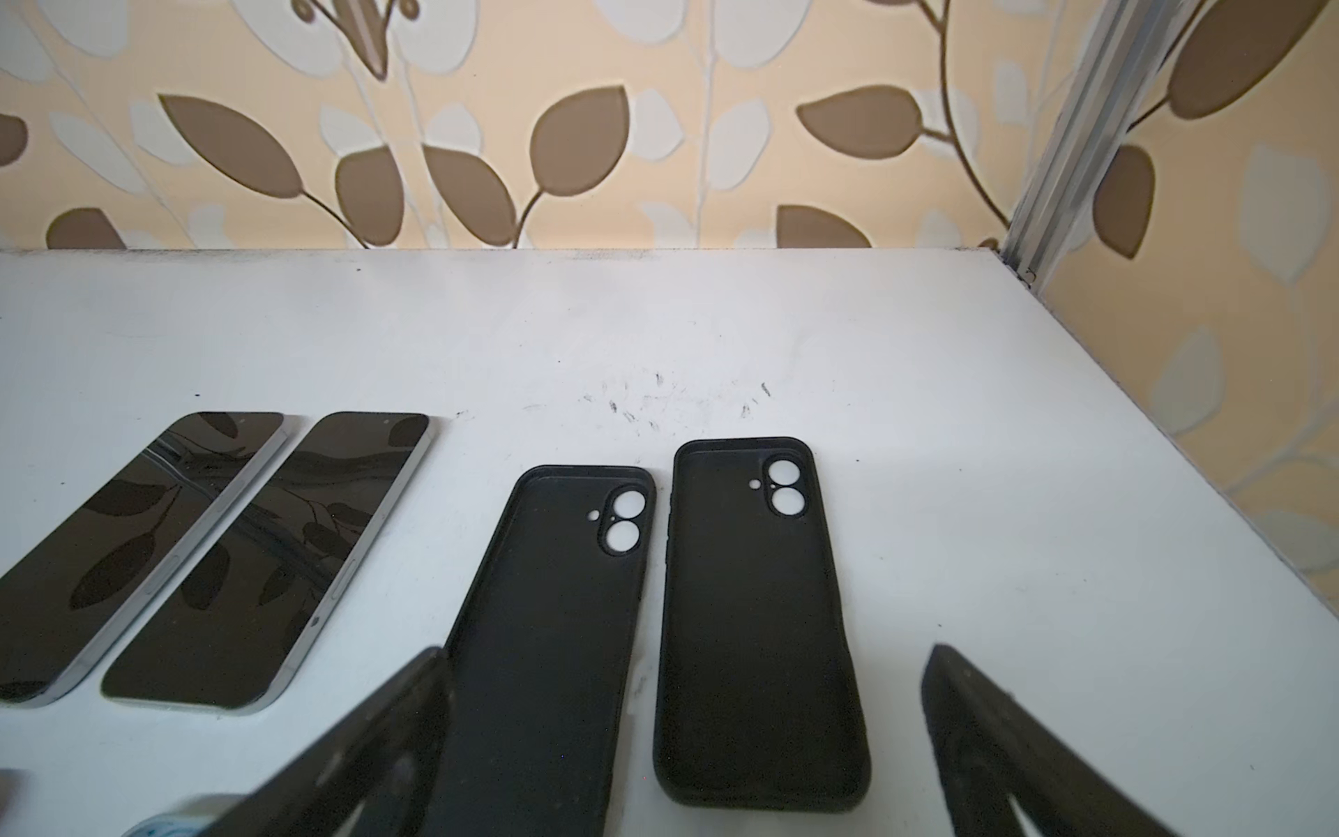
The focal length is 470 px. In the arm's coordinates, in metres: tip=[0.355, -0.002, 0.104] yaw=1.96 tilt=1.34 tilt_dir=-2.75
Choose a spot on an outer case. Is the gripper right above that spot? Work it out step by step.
Outer case: pixel (754, 616)
Where the gripper would land: (681, 800)
Gap right in the image ≈ 0.029 m
Gap up in the image ≈ 0.056 m
Image right, in the arm's axes = (cos(yaw), sin(yaw)) = (cos(1.96), sin(1.96)) = (-0.379, 0.925)
Image up, in the arm's axes = (-sin(yaw), cos(yaw)) = (-0.925, -0.379)
Move = gap right · image right + gap up · image up = 0.029 · (-0.379, 0.925) + 0.056 · (-0.925, -0.379) = (-0.063, 0.006) m
New position = tip + move = (0.355, -0.002) + (-0.063, 0.006) = (0.292, 0.004) m
Distance to move = √((-0.063)² + 0.006²) = 0.063 m
Lined up (within 0.02 m)? 0.063 ≥ 0.02, so no
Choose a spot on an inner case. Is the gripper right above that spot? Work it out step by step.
Inner case: pixel (551, 616)
Where the gripper would land: (681, 800)
Gap right in the image ≈ -0.055 m
Gap up in the image ≈ 0.059 m
Image right, in the arm's axes = (cos(yaw), sin(yaw)) = (cos(1.96), sin(1.96)) = (-0.379, 0.925)
Image up, in the arm's axes = (-sin(yaw), cos(yaw)) = (-0.925, -0.379)
Move = gap right · image right + gap up · image up = -0.055 · (-0.379, 0.925) + 0.059 · (-0.925, -0.379) = (-0.034, -0.073) m
New position = tip + move = (0.355, -0.002) + (-0.034, -0.073) = (0.321, -0.075) m
Distance to move = √((-0.034)² + (-0.073)²) = 0.081 m
Lined up (within 0.02 m)? 0.081 ≥ 0.02, so no
